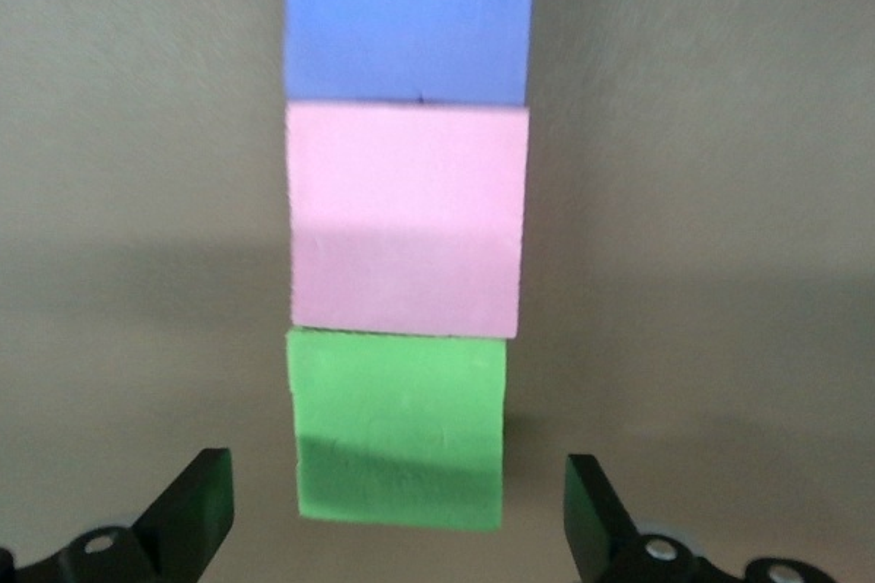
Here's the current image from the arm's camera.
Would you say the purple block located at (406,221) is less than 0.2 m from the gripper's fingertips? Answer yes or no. Yes
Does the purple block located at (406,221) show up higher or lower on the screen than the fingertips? Higher
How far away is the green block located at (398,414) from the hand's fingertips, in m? 0.025
